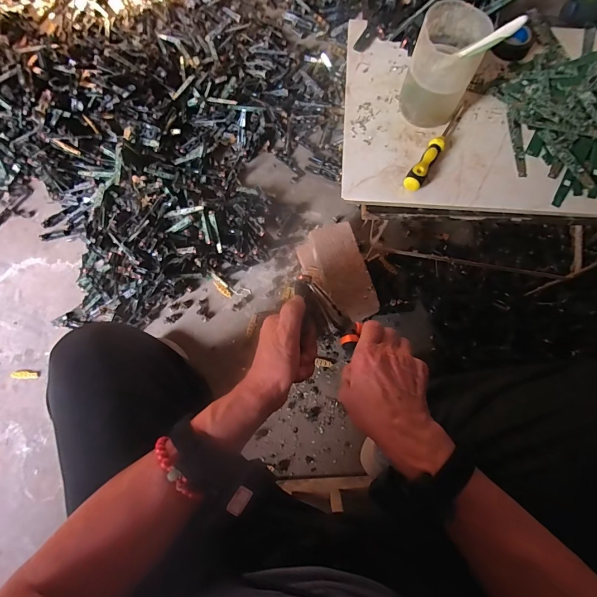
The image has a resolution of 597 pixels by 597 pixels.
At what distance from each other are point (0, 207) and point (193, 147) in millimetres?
500

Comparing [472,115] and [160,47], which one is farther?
[160,47]

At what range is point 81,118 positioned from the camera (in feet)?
2.677

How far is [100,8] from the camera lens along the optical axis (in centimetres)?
100.4

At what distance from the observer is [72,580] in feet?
0.826

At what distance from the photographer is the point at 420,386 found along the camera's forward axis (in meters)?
0.343

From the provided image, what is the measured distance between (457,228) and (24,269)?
1069 mm

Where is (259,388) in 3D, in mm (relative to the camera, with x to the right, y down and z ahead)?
(-36, 83, 320)

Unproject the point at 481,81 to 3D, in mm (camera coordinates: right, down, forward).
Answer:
(244, -289, 461)

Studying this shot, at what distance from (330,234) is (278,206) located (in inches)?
6.79

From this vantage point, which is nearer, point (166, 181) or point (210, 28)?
point (166, 181)

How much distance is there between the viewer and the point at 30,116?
2.672 feet

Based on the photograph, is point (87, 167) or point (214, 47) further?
point (214, 47)

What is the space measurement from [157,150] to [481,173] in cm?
77.8

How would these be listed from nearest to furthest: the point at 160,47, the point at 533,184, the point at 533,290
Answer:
1. the point at 533,184
2. the point at 533,290
3. the point at 160,47

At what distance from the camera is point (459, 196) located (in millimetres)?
426

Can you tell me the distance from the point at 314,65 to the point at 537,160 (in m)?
0.752

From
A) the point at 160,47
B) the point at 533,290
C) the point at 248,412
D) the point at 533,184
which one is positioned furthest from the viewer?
the point at 160,47

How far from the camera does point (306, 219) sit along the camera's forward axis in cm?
87.6

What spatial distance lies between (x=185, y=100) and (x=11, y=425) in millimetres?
859

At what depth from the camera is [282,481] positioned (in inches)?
27.92

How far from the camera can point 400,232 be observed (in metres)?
0.873

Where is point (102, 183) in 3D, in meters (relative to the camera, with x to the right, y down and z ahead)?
(-0.474, -0.277, 0.837)
